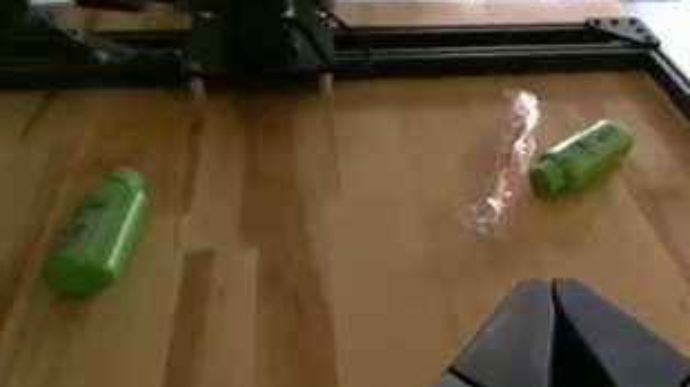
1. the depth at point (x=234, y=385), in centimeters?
approx. 39.2 cm
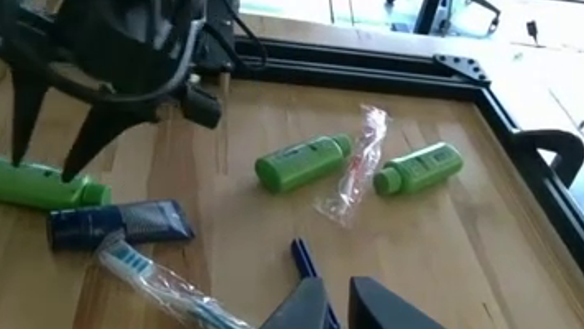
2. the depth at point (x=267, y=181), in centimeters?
approx. 46.7 cm
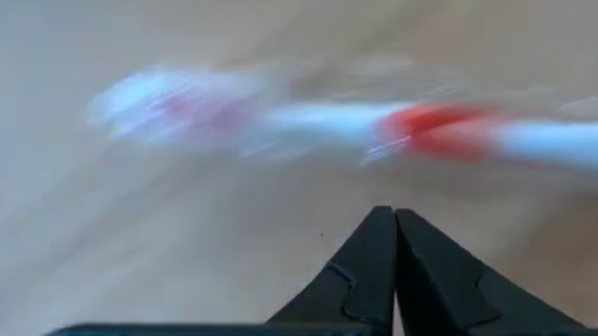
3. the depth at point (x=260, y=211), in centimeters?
approx. 14.4 cm
